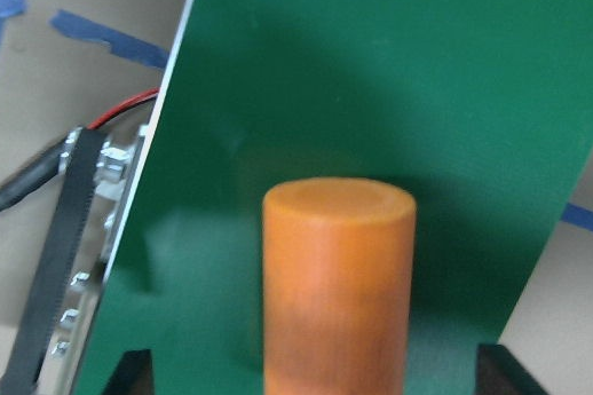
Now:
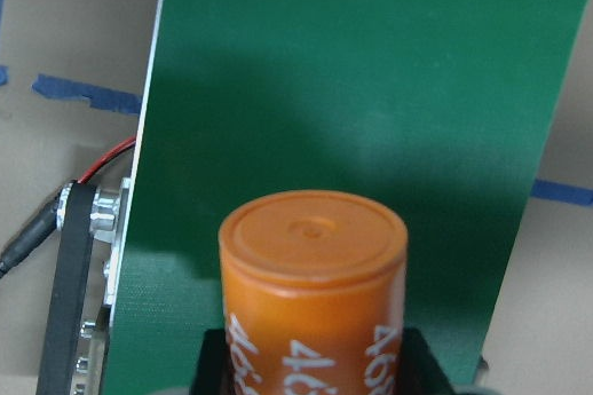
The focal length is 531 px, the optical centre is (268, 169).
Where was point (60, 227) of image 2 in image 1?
[63, 171]
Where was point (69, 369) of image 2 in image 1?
[52, 322]
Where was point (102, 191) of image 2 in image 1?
[112, 141]
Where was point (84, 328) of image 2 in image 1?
[74, 280]
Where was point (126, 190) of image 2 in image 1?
[142, 141]
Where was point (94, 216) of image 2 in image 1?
[100, 166]
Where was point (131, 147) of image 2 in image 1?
[147, 102]
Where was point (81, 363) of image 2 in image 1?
[67, 318]
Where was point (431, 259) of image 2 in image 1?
[449, 261]
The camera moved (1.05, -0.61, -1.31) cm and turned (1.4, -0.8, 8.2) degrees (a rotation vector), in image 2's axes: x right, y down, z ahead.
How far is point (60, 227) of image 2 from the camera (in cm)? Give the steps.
Match in image 1: (63, 171)
Lens distortion: small
Corrected for the turn = (63, 171) rotated by (-1.4, 0.8, -8.2) degrees = (75, 212)
Parallax in x = 75 - 60 = 15 px
Pixels from centre = 75 - 268 = -193 px
Depth = (focal length * move right - pixels from centre * move ahead) / parallax = (531 * 1.05 - (-193) * (-1.31)) / 15 = (557.55 - 252.83) / 15 = 304.72 / 15 = 20.3 cm
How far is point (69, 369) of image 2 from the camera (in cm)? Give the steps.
Match in image 1: (52, 322)
Lens distortion: small
Corrected for the turn = (52, 322) rotated by (-1.4, 0.8, -8.2) degrees = (84, 364)
Parallax in x = 84 - 69 = 15 px
Pixels from centre = 84 - 268 = -184 px
Depth = (focal length * move right - pixels from centre * move ahead) / parallax = (531 * 1.05 - (-184) * (-1.31)) / 15 = (557.55 - 241.04) / 15 = 316.51 / 15 = 21.1 cm
